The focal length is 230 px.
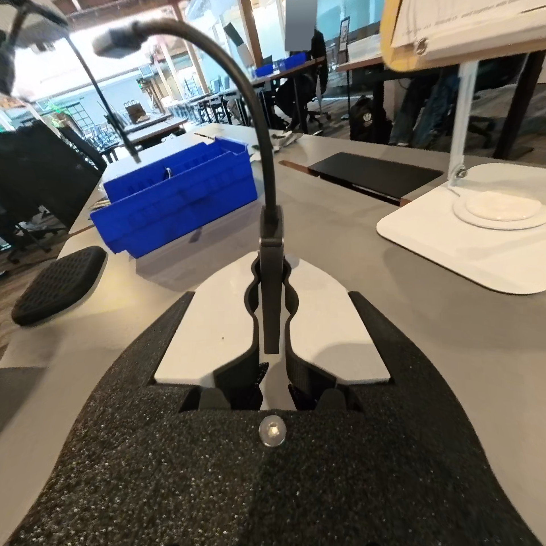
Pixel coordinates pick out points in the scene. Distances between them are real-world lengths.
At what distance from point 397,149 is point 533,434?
0.490m

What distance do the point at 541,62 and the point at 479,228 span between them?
5.826 ft

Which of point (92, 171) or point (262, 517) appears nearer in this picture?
point (262, 517)

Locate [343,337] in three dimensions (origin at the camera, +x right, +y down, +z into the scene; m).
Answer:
(0.023, 0.021, 0.074)

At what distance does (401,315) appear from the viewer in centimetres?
20.5

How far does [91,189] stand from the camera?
3.796ft

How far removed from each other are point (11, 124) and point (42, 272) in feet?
23.676

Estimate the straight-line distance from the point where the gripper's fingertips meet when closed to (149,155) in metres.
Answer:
1.511

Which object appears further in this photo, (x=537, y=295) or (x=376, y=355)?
(x=537, y=295)

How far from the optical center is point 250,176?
0.434 metres

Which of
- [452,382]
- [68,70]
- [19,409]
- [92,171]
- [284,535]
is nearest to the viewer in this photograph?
[284,535]

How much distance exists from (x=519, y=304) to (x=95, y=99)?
7.257m

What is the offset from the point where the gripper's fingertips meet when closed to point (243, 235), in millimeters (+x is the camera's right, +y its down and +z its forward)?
(-49, -53, 240)

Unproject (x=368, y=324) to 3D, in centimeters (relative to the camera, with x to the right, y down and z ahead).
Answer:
(3.3, 1.8, 7.9)

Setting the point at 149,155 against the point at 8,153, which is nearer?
the point at 8,153

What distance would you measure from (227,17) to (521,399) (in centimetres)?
737.4

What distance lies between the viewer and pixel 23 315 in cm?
35.3

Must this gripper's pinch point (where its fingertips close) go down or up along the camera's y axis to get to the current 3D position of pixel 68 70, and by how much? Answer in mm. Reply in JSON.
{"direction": "up", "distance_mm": 4084}

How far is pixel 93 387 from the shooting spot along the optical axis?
238 millimetres

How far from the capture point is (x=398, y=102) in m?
2.181

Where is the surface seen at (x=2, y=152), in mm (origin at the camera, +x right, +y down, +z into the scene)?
(-1037, -460, 878)

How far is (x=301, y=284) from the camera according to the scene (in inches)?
3.87

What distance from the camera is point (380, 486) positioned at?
4.1 centimetres

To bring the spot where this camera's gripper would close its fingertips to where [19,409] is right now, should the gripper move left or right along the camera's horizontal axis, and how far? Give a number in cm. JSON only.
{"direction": "left", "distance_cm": 26.9}

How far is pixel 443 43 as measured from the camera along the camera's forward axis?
0.202 meters

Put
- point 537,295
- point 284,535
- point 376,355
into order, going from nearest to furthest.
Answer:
point 284,535 → point 376,355 → point 537,295

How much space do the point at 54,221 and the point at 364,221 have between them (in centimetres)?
470.7
